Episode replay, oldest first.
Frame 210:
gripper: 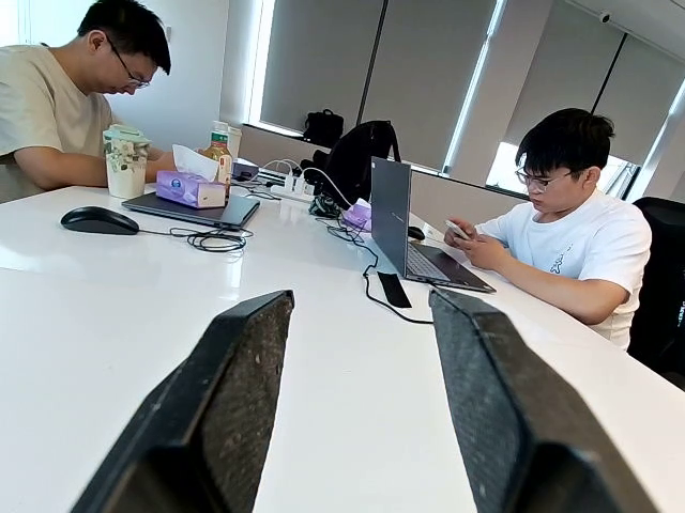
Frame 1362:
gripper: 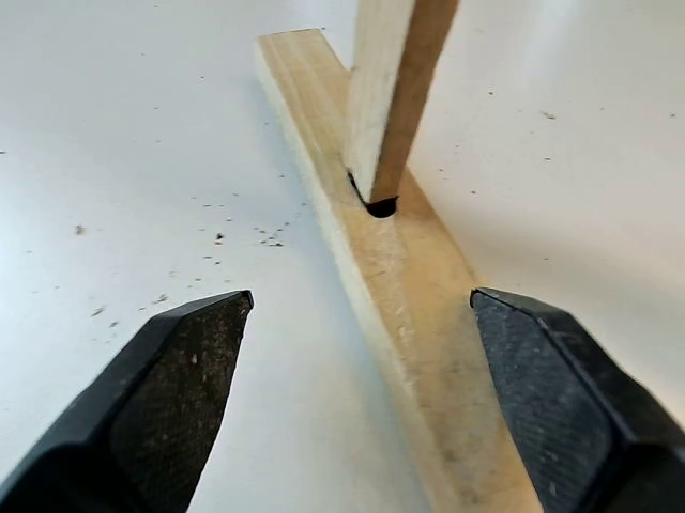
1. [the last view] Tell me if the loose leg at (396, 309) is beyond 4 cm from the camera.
Yes
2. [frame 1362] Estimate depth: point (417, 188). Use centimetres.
12.1
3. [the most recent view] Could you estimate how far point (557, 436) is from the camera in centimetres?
6.1
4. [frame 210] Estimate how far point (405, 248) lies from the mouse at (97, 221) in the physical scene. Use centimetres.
55.0
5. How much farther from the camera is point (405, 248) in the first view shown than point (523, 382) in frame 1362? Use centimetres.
60.7
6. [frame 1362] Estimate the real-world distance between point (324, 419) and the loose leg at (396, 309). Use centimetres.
4.1
